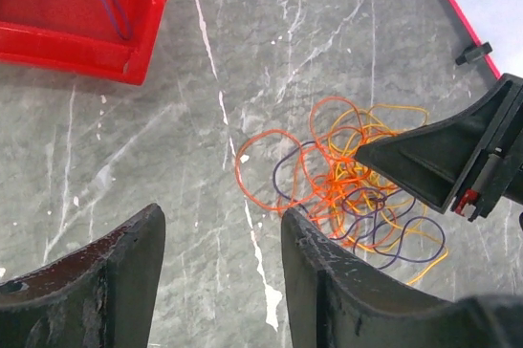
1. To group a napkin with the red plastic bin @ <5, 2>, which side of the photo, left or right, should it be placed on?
Left.
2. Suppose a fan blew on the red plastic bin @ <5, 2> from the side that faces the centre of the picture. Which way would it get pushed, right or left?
Left.
